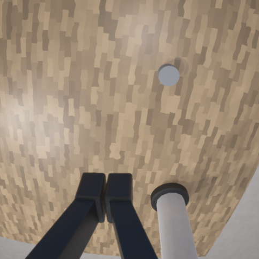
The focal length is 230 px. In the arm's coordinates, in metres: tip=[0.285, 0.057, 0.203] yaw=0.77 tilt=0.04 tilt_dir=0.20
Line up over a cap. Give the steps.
Cap: at (168, 74)
Going straight down, the gripper lands at: (124, 58)
Offset right in the image ≈ 0.071 m
Offset up in the image ≈ -0.024 m
Image right, in the arm's axes = (cos(yaw), sin(yaw)) = (cos(0.77), sin(0.77)) = (0.718, 0.696)
Image up, in the arm's axes = (-sin(yaw), cos(yaw)) = (-0.696, 0.718)
Move = offset right * image right + offset up * image up = 0.071 * (0.718, 0.696) + (-0.024) * (-0.696, 0.718) = (0.068, 0.032) m
Goal = tip + move = (0.285, 0.057) + (0.068, 0.032) = (0.353, 0.089) m
Distance to move = sqrt(0.068^2 + 0.032^2) = 0.075 m
Lined up to begin with (within 0.02 m)? 0.075 >= 0.02, so no
